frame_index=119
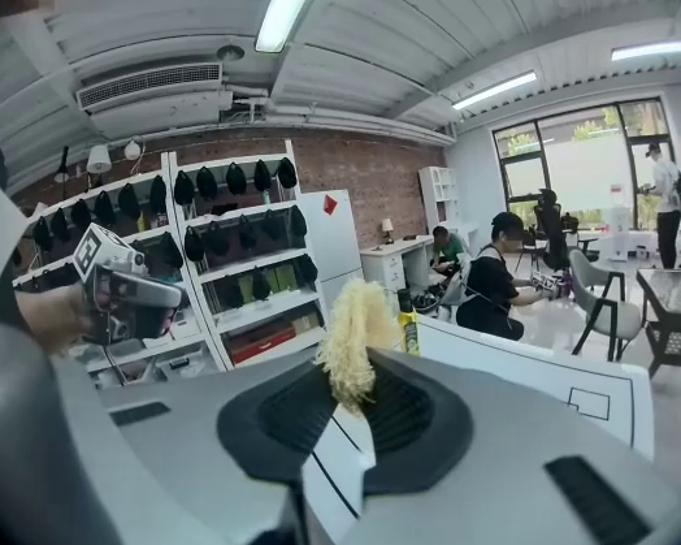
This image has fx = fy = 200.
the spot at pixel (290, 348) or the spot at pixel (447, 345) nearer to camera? spot at pixel (447, 345)
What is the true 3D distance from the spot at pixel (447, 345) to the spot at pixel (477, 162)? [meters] 4.42
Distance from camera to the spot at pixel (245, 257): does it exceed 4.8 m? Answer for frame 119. No.
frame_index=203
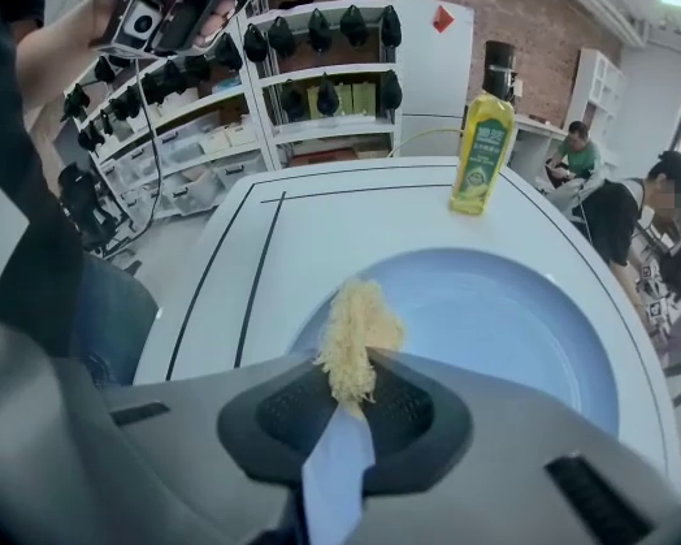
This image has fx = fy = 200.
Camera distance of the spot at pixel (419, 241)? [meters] 0.21
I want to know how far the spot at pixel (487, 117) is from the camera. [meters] 0.13
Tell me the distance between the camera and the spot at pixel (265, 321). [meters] 0.18
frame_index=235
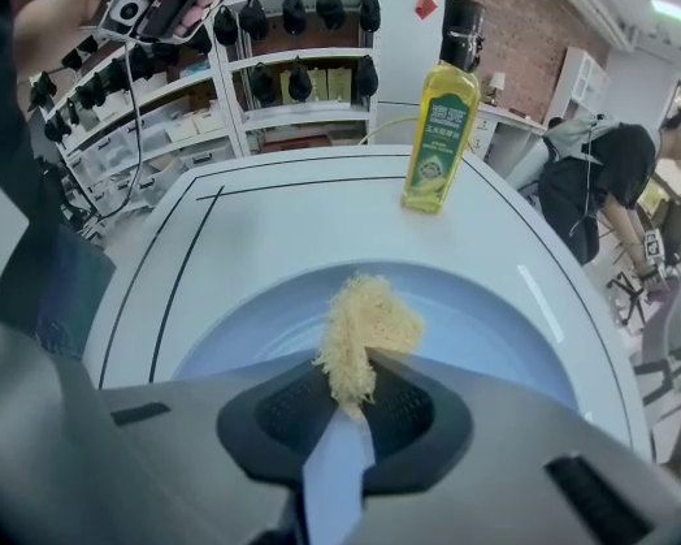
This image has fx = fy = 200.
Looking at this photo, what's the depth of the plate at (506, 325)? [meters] 0.11
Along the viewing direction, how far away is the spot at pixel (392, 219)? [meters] 0.21
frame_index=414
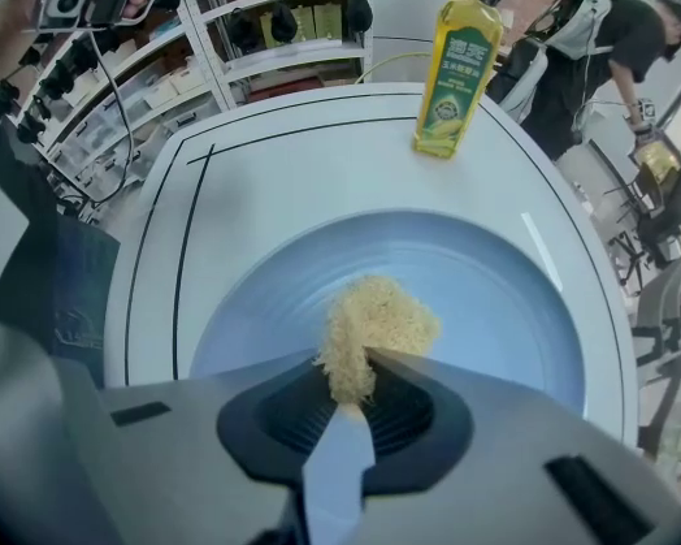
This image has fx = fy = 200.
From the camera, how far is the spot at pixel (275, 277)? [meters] 0.12
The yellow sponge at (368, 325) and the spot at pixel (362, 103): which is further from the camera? spot at pixel (362, 103)
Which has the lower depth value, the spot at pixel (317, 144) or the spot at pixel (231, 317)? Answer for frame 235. spot at pixel (231, 317)
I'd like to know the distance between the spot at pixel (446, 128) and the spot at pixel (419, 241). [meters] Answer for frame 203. 1.63
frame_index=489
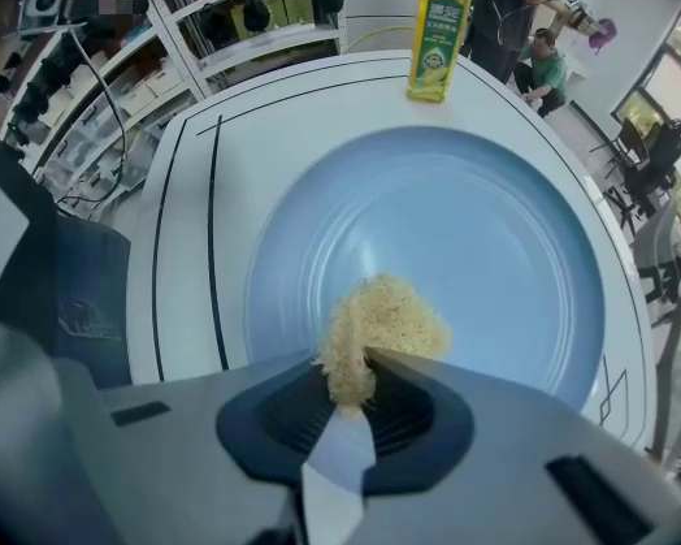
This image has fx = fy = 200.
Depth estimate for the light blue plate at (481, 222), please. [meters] 0.13
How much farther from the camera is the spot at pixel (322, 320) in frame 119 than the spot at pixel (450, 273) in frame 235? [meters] 1.82
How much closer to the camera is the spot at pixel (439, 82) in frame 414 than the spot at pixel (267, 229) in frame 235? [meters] 0.10
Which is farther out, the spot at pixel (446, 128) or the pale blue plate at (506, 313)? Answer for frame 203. spot at pixel (446, 128)
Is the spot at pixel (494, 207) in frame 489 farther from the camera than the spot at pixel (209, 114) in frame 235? No.
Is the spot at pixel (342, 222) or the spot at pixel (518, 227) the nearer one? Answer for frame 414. spot at pixel (342, 222)
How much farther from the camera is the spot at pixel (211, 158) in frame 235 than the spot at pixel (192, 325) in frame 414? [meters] 1.11
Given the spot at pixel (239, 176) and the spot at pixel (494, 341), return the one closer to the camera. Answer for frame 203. spot at pixel (494, 341)
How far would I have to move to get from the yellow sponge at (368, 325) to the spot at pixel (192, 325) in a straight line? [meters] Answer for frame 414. 0.14
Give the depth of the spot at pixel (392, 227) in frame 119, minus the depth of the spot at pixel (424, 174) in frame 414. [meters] 2.66
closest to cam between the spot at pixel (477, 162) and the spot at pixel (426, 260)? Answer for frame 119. spot at pixel (426, 260)
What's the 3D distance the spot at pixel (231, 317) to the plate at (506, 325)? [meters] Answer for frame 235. 0.18
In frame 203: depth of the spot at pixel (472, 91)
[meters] 1.27
